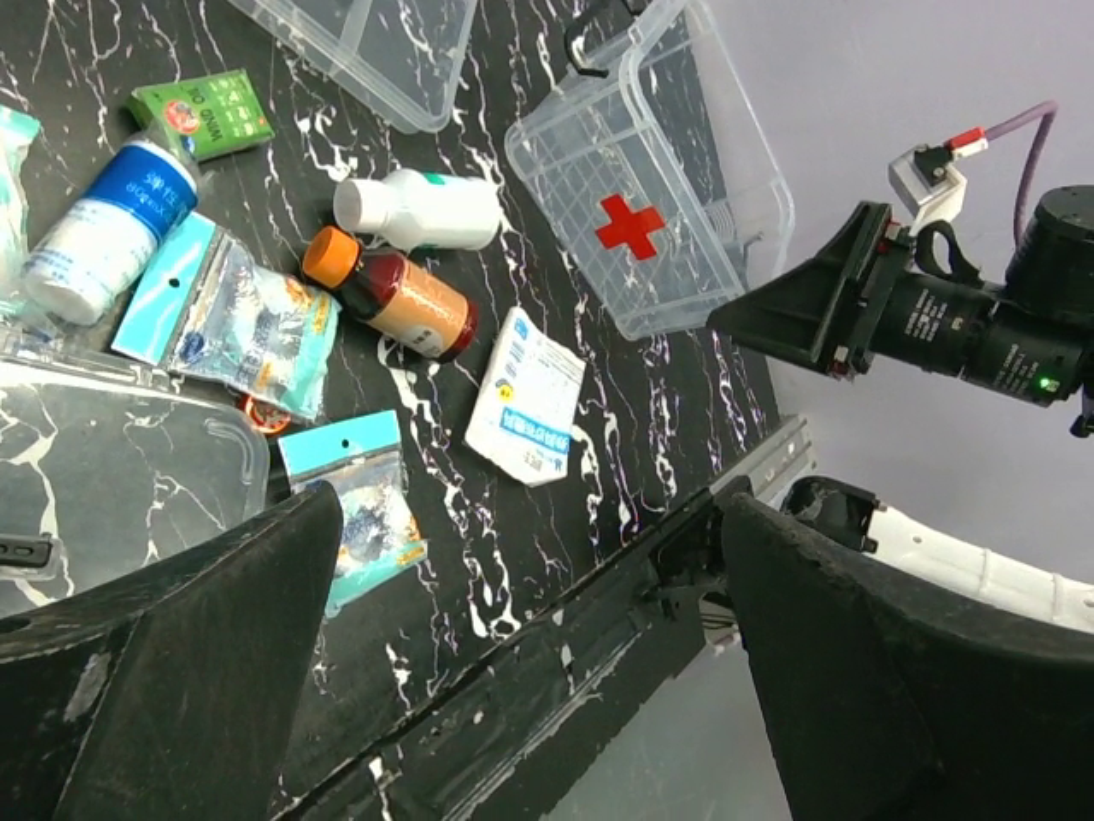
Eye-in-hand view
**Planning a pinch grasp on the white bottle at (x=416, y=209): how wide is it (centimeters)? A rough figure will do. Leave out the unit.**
4

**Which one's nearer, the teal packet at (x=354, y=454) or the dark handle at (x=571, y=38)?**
teal packet

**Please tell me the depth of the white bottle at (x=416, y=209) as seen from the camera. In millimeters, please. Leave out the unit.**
381

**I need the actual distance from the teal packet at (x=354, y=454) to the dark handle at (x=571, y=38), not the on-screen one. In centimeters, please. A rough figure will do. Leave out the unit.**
32

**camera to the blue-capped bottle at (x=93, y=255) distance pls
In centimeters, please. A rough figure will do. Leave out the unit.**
26

